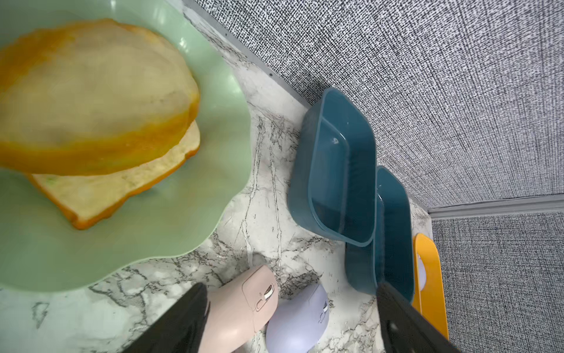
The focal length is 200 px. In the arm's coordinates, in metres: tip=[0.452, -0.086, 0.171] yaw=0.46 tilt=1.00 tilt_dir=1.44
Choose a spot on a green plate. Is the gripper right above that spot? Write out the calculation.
Green plate: at (53, 258)
Spot straight below the gripper: (190, 267)
Error right in the image: about -0.094 m
Error up in the image: about 0.013 m
Image right, in the arm's axes = (cos(yaw), sin(yaw)) = (cos(0.46), sin(0.46)) = (0.896, 0.444)
Image up, in the arm's axes = (-sin(yaw), cos(yaw)) = (-0.444, 0.896)
Move = error right * image right + error up * image up = -0.094 * (0.896, 0.444) + 0.013 * (-0.444, 0.896) = (-0.090, -0.030) m
Target = tip + move = (0.452, -0.086) + (-0.090, -0.030) = (0.362, -0.116) m
Length of the move = sqrt((-0.090)^2 + (-0.030)^2) = 0.095 m
Lined up (within 0.02 m)? 0.095 >= 0.02, so no
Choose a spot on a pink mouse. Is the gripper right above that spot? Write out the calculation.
Pink mouse: at (243, 303)
Spot straight below the gripper: (190, 267)
Error right in the image: about 0.047 m
Error up in the image: about -0.032 m
Image right, in the arm's axes = (cos(yaw), sin(yaw)) = (cos(0.46), sin(0.46)) = (0.896, 0.444)
Image up, in the arm's axes = (-sin(yaw), cos(yaw)) = (-0.444, 0.896)
Move = error right * image right + error up * image up = 0.047 * (0.896, 0.444) + (-0.032) * (-0.444, 0.896) = (0.056, -0.008) m
Target = tip + move = (0.452, -0.086) + (0.056, -0.008) = (0.508, -0.094) m
Length of the move = sqrt(0.056^2 + (-0.008)^2) = 0.057 m
Lined up (within 0.02 m)? 0.057 >= 0.02, so no
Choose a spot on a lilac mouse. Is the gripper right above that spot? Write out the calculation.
Lilac mouse: at (298, 321)
Spot straight below the gripper: (190, 267)
Error right in the image: about 0.127 m
Error up in the image: about -0.064 m
Image right, in the arm's axes = (cos(yaw), sin(yaw)) = (cos(0.46), sin(0.46)) = (0.896, 0.444)
Image up, in the arm's axes = (-sin(yaw), cos(yaw)) = (-0.444, 0.896)
Move = error right * image right + error up * image up = 0.127 * (0.896, 0.444) + (-0.064) * (-0.444, 0.896) = (0.142, -0.001) m
Target = tip + move = (0.452, -0.086) + (0.142, -0.001) = (0.594, -0.087) m
Length of the move = sqrt(0.142^2 + (-0.001)^2) = 0.142 m
Lined up (within 0.02 m)? 0.142 >= 0.02, so no
